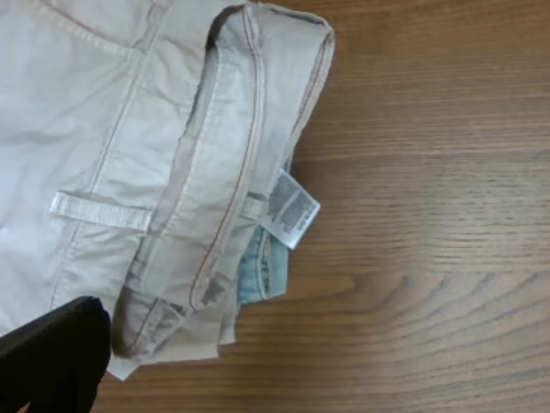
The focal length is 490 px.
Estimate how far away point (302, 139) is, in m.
0.386
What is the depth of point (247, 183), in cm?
29.2
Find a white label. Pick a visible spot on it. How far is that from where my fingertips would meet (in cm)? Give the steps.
Where the fingertips would meet: pixel (341, 326), depth ≈ 9.5 cm
White label: pixel (292, 206), depth ≈ 32.8 cm
Ahead = object depth − fingertip depth = 32.8 − 9.5 = 23.3 cm
Right of the fingertips ≈ -3.5 cm
Down from the fingertips ≈ 0.2 cm
Straight-line distance = √(ahead² + right² + down²) = √(23.3² + (-3.5)² + 0.2²) = 23.6 cm
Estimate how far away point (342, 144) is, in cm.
38.3
